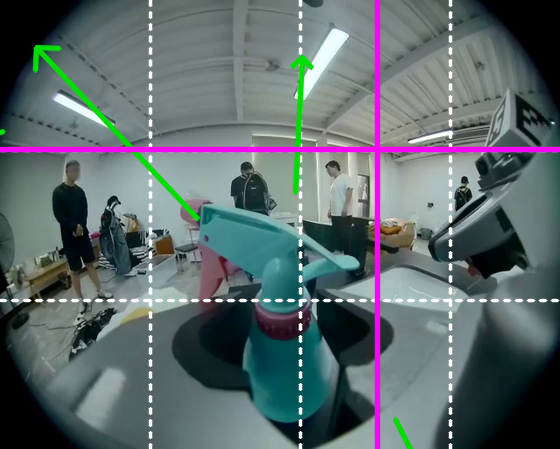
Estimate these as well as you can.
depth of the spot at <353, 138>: 2.9 metres
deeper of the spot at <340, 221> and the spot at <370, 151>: the spot at <370, 151>
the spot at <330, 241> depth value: 2.3 metres
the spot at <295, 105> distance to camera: 1.9 metres
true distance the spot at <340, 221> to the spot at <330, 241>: 0.5 metres
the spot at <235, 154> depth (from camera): 2.4 metres
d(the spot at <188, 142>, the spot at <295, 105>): 2.2 metres
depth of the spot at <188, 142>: 2.0 metres
